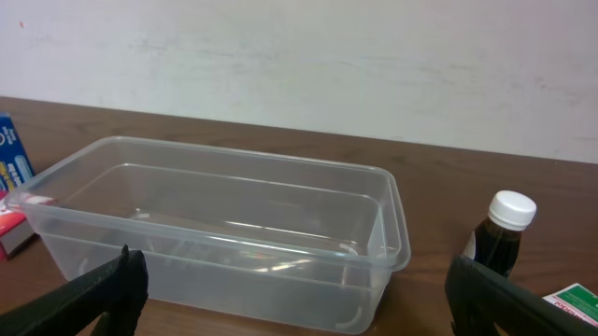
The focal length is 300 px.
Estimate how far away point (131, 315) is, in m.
0.09
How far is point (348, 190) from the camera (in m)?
0.31
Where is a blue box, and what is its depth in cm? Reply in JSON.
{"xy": [15, 164], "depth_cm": 38.8}
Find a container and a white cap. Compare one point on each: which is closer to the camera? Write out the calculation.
Container: at (266, 231), depth: about 35.6 cm
White cap: at (511, 211), depth: about 24.0 cm
Comparison: 24.0 < 35.6
Answer: white cap
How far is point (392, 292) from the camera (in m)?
0.29
